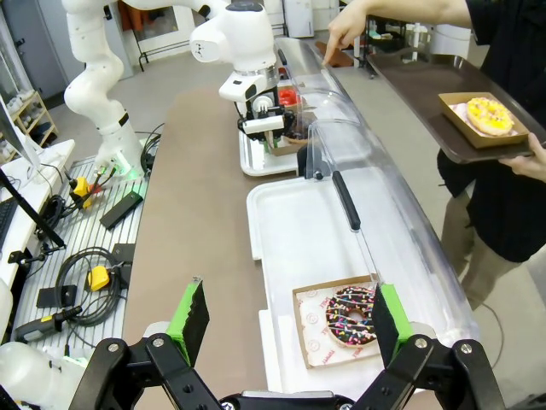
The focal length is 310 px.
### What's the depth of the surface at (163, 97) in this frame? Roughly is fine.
295 centimeters.

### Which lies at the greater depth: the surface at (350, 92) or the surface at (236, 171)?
The surface at (350, 92).

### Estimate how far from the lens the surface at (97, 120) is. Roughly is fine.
84 centimeters.

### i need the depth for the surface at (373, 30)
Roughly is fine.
267 centimeters.

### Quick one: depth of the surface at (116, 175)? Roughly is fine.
98 centimeters.

